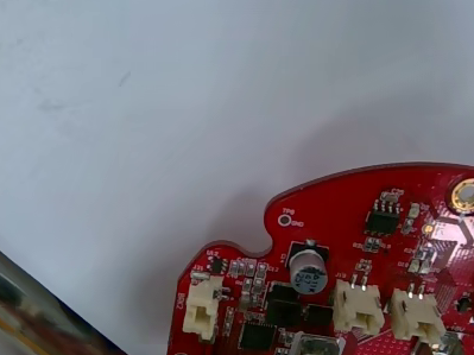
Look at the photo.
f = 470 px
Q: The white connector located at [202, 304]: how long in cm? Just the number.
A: 1.1
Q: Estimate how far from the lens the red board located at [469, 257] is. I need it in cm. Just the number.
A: 9.5
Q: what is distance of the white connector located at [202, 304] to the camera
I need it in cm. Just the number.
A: 9.4
